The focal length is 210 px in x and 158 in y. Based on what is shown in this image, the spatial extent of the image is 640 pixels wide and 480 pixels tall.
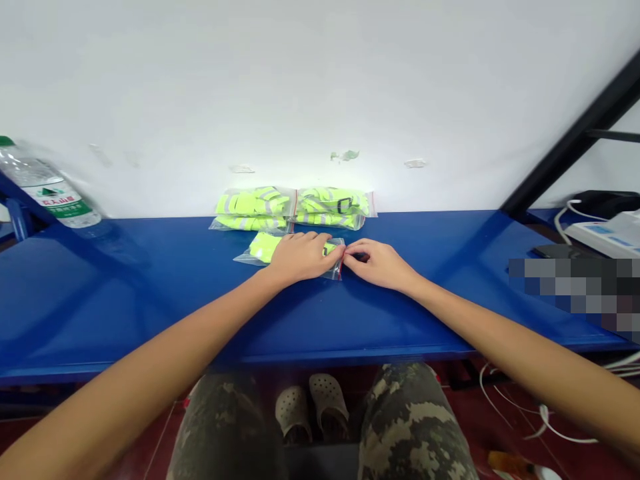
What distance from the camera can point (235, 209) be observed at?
0.407 meters

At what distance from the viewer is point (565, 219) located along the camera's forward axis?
1.824ft

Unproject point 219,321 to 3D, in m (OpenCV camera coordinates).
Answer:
(-0.106, 0.114, 0.217)

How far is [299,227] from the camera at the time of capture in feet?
1.574

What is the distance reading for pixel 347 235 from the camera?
484 mm

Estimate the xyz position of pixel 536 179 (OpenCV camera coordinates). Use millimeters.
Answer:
(493, -182, 495)

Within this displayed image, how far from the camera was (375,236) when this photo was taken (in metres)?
0.574

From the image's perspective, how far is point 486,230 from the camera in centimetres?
61.4

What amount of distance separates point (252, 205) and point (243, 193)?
48mm

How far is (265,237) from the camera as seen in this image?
37.7 centimetres

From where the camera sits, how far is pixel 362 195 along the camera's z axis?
47.3cm

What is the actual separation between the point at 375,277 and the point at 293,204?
0.837 feet

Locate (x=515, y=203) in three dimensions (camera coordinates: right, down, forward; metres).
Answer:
(0.485, -0.121, 0.538)

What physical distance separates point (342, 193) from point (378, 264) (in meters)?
0.233

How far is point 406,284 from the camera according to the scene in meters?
0.273

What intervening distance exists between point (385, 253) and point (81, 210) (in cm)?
63.8
